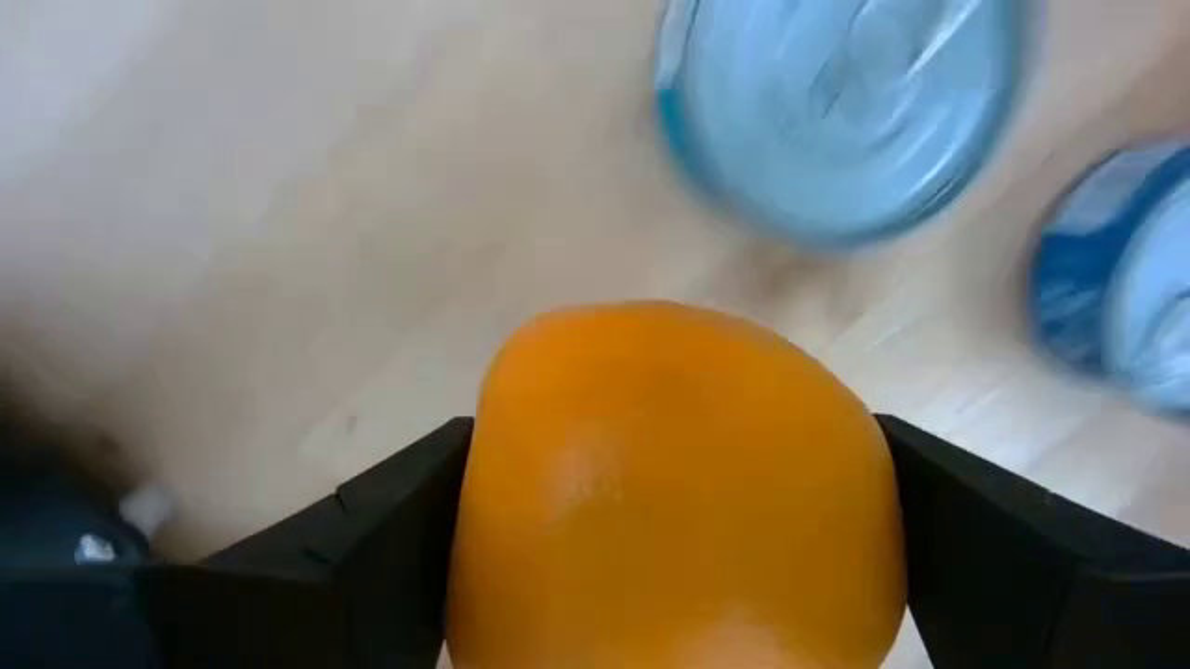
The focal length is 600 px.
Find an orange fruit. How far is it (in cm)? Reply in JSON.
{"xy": [679, 530], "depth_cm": 7.2}
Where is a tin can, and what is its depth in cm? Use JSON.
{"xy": [1129, 184], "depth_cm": 17.9}
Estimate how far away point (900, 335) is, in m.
0.200
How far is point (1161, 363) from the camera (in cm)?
18.5
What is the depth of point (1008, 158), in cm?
18.6
